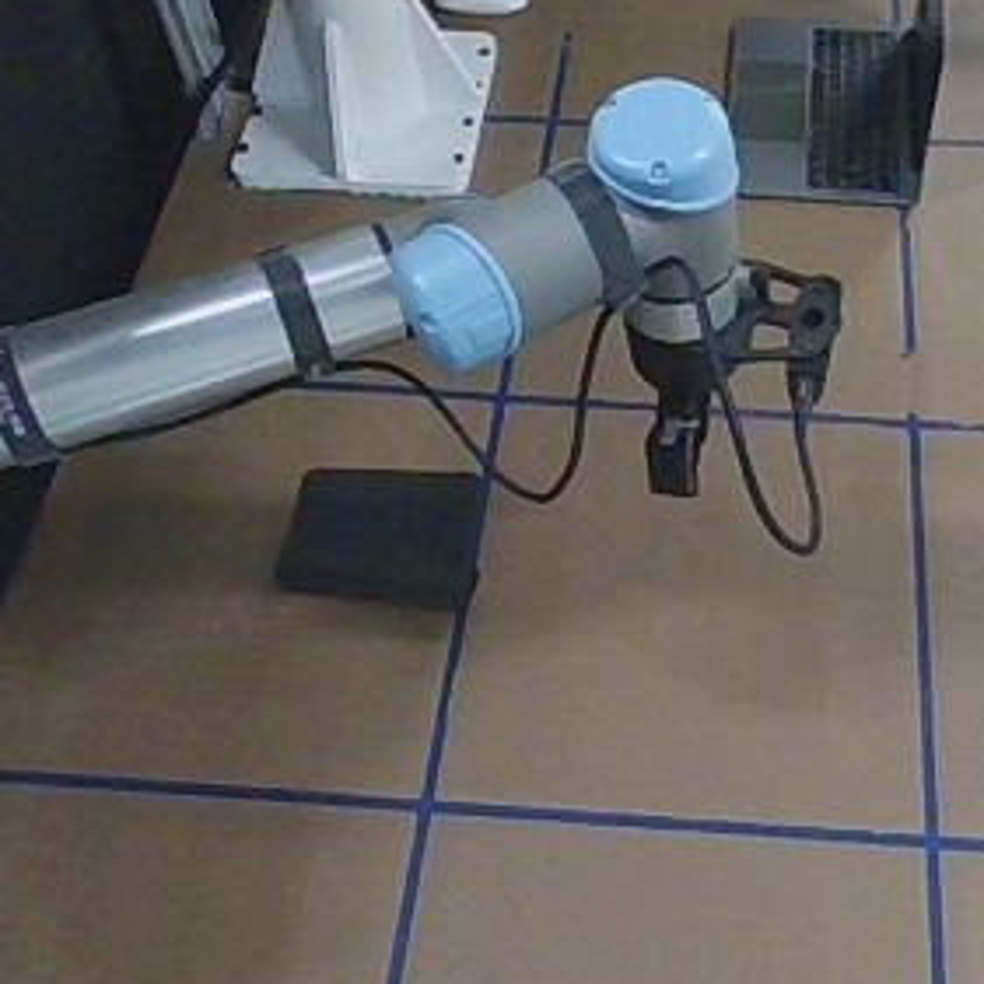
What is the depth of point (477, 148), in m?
1.441
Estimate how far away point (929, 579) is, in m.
1.141
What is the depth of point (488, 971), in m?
0.953
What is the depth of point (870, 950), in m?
0.961
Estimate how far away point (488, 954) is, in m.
0.961
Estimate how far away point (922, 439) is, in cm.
123.0
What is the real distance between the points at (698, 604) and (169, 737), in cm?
45.0
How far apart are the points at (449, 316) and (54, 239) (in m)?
0.902
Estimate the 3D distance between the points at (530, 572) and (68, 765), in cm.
40.3
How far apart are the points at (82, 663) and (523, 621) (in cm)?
37.2
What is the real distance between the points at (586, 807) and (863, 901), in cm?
22.5
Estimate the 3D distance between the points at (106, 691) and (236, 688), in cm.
10.8
